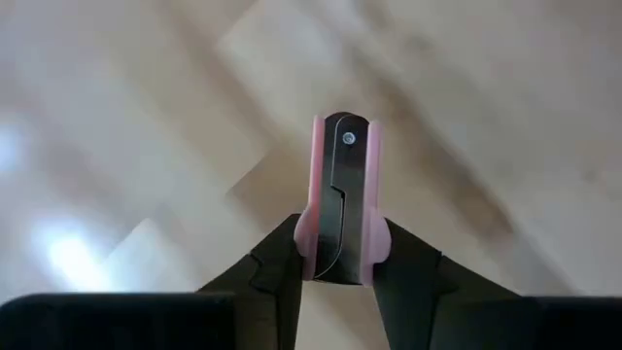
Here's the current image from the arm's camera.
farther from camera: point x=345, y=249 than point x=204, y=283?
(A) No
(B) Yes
A

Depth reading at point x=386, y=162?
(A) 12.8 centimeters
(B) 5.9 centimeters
A

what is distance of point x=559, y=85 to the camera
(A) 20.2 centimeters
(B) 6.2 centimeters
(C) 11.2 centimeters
C

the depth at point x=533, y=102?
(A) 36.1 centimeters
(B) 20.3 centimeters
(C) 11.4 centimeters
C

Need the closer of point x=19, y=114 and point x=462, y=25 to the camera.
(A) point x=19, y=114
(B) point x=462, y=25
B

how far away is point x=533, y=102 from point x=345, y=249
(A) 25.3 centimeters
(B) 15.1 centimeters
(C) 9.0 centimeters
C

